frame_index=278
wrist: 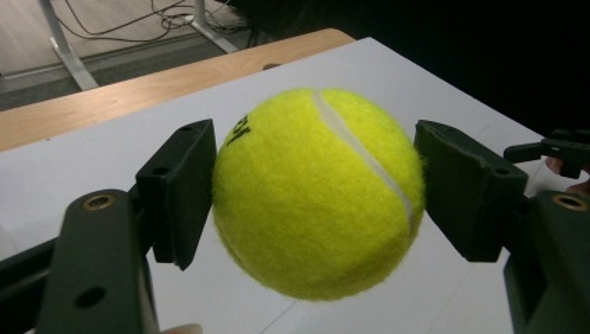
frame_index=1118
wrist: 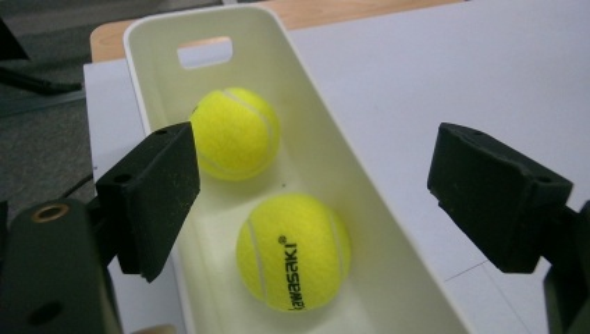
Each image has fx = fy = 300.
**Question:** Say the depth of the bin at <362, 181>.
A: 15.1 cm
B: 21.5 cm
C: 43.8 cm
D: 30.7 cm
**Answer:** A

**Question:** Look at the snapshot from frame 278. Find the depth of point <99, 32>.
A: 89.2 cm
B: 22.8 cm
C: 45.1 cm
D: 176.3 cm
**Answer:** D

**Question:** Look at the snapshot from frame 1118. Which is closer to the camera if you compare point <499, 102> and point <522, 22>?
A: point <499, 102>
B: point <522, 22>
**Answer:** A

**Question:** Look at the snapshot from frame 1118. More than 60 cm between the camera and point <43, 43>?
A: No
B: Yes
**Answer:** B

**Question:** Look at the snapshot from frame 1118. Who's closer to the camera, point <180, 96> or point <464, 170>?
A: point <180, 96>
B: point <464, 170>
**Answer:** B

